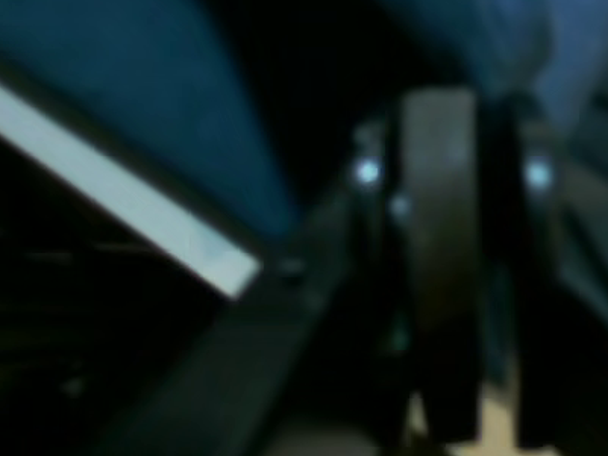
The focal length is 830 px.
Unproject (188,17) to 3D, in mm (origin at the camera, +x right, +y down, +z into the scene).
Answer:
(-28, -55, 228)

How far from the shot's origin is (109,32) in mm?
227

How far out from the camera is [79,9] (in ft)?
0.751

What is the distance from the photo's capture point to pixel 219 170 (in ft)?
0.710

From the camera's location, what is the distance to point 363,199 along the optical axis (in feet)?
0.328

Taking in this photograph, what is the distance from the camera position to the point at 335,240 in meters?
0.094

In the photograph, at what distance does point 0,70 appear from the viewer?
0.232m

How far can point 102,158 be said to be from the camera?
227 millimetres

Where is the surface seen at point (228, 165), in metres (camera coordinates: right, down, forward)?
(-0.017, -0.016, 0.217)

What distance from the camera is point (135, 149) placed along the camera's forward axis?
220 mm

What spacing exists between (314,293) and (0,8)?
17.5 centimetres

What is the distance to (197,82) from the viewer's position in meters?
0.224

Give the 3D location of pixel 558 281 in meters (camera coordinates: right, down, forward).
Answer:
(0.027, 0.006, 0.086)
